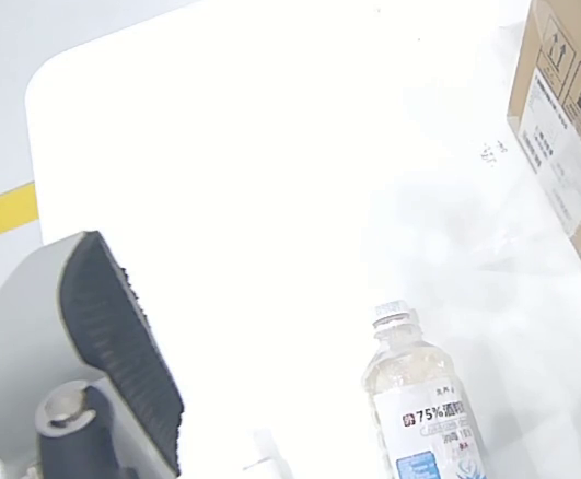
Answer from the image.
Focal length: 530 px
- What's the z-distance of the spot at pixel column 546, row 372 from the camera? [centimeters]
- 37.2 cm
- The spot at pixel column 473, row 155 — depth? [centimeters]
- 44.6 cm
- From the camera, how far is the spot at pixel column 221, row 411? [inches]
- 16.7 in
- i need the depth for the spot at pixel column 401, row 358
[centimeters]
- 35.5 cm
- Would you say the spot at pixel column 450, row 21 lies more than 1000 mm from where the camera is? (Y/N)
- N
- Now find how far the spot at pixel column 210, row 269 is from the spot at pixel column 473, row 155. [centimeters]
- 25.0 cm
